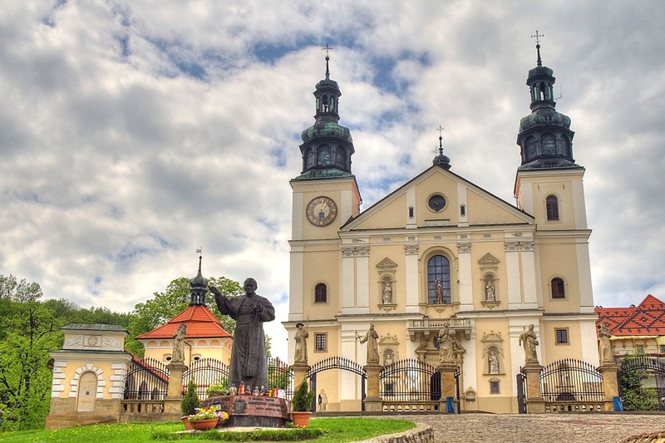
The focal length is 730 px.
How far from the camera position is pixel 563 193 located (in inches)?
1665

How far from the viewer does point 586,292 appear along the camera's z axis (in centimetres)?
4003

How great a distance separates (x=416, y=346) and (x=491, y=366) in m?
4.06

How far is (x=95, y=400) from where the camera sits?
23500mm

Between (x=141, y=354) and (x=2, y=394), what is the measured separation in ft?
41.8

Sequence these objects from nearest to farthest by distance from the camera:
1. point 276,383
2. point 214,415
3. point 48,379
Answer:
point 214,415, point 276,383, point 48,379

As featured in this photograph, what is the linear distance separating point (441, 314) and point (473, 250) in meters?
4.01

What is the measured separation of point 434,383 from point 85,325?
1472 centimetres

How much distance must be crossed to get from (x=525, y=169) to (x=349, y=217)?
1065cm

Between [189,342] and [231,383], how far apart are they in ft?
97.8

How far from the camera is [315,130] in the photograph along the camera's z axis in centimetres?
4509

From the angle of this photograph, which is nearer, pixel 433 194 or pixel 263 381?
pixel 263 381

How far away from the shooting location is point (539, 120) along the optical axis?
143 feet

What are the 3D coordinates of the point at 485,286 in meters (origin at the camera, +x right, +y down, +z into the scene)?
(8.31, 3.53, 39.81)

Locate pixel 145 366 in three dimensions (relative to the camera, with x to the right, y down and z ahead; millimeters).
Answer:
(-6745, 5205, 26281)

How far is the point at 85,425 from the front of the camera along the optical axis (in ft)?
70.3

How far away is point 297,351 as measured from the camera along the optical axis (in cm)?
2769

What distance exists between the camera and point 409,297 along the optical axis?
1578 inches

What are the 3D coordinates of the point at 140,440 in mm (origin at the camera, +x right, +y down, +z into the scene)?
(-3583, 4088, 13656)

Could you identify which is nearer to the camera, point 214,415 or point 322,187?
point 214,415

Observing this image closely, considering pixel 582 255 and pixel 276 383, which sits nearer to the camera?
pixel 276 383

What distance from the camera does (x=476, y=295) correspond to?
3975 centimetres

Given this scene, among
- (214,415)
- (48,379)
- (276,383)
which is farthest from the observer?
(48,379)
